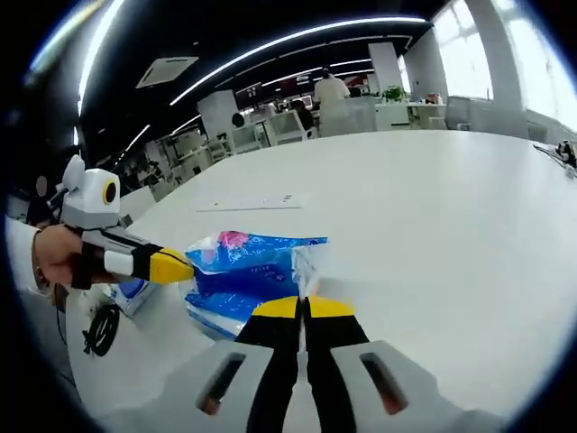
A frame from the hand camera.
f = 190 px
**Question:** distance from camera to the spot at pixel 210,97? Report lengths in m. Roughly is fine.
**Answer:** around 4.69 m

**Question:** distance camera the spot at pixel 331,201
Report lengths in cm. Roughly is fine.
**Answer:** around 32 cm

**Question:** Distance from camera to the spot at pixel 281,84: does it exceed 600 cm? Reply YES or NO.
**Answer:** NO

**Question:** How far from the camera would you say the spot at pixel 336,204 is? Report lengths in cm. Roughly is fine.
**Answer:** around 31 cm

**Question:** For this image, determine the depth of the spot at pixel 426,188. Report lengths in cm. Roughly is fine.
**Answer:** around 27 cm

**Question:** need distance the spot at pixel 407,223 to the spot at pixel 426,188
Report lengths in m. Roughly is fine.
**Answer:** around 0.11 m

